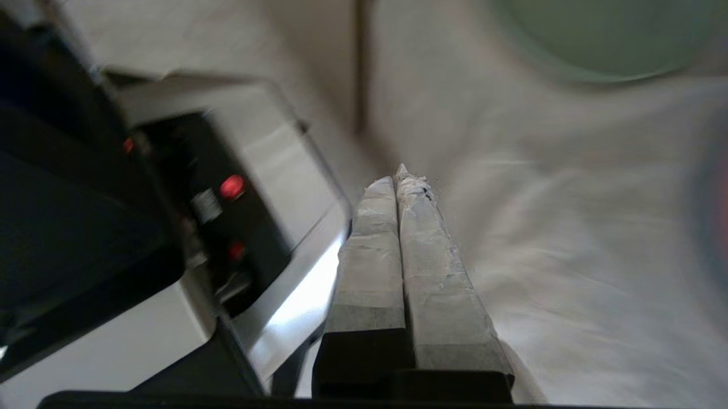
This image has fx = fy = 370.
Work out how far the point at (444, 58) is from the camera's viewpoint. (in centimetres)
31.7 centimetres.

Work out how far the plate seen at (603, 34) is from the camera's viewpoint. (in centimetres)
29.8 centimetres.

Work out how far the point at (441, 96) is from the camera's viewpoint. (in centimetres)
34.0 centimetres.

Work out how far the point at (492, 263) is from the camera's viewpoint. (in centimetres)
40.3 centimetres.

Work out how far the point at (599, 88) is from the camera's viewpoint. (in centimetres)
28.7 centimetres.

